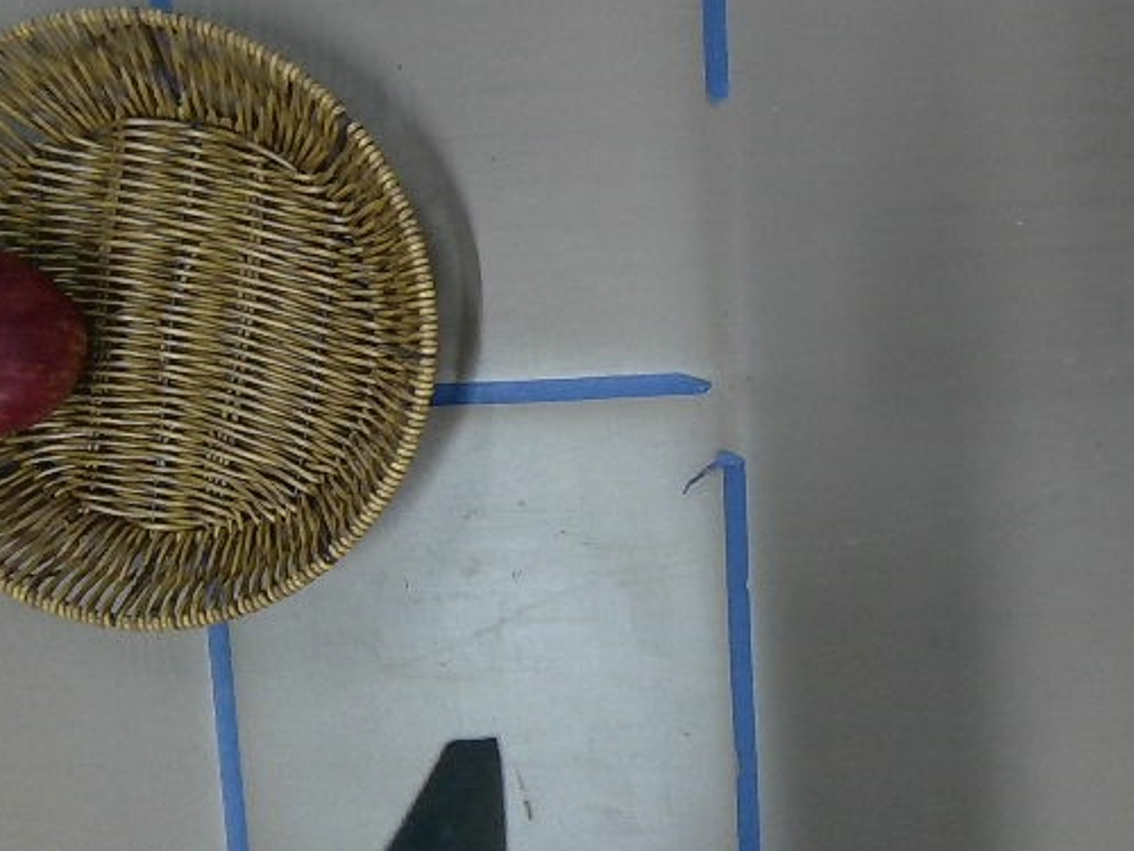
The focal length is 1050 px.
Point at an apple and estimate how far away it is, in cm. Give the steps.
Pixel: (32, 321)
Edges: (35, 268), (35, 423)
Apparent size = 423 − 268 = 155 px
Physical size ≈ 6.1 cm
Depth = focal length × physical size / apparent size = 1050 × 6.1 / 155 = 41.3 cm
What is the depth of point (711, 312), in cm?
45.4
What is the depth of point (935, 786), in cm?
47.3
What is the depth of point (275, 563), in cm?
44.2
